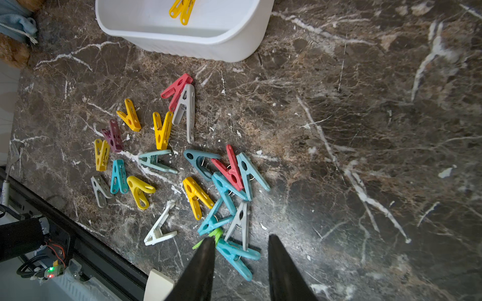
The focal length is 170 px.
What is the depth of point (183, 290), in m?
0.06
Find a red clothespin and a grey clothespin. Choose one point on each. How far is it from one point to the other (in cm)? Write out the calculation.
Red clothespin: at (233, 174), depth: about 21.2 cm
Grey clothespin: at (103, 193), depth: about 31.2 cm
Gap across the image: about 25.0 cm
Depth gap = 31.2 - 21.2 = 10.0 cm
Total distance = sqrt(gap across the image^2 + depth gap^2) = sqrt(25.0^2 + 10.0^2) = 26.9 cm
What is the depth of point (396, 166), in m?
0.17
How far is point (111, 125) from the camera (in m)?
0.30
